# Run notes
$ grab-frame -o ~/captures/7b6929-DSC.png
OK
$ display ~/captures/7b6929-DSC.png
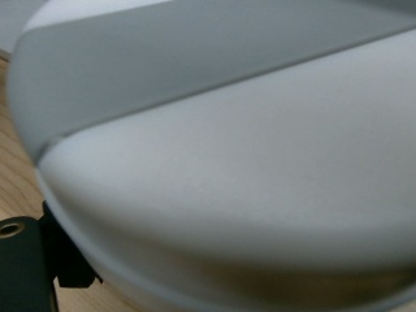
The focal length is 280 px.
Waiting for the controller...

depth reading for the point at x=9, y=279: 0.05m.
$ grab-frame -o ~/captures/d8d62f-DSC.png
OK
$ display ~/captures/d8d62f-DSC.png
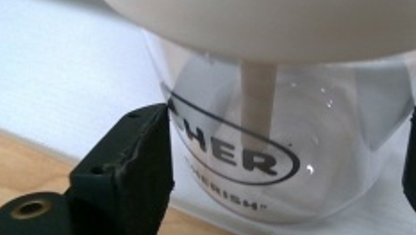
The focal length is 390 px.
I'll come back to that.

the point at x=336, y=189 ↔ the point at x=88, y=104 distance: 0.11m.
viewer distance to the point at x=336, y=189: 0.10m.
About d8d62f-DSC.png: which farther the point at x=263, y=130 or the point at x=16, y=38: The point at x=16, y=38.
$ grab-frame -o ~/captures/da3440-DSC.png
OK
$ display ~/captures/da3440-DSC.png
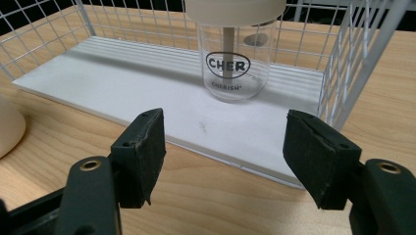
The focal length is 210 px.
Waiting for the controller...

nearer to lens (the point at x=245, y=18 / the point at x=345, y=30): The point at x=245, y=18.
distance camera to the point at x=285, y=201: 0.17m.
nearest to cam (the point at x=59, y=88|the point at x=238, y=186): The point at x=238, y=186.
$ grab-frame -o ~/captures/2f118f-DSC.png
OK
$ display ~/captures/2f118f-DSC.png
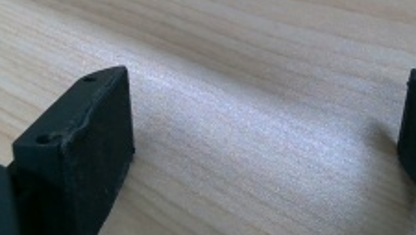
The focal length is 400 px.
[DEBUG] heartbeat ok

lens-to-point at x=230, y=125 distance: 0.11m.
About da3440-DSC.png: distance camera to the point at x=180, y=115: 0.22m.
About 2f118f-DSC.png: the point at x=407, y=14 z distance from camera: 0.12m.
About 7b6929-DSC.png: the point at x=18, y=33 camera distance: 0.24m.
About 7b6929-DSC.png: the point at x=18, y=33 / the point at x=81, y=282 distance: 0.24m.
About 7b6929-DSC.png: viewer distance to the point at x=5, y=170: 0.17m.
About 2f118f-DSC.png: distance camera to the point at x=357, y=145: 0.11m.
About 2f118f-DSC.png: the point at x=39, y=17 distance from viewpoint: 0.13m.
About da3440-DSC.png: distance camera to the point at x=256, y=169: 0.18m.
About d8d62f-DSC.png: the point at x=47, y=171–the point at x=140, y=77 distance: 0.06m.
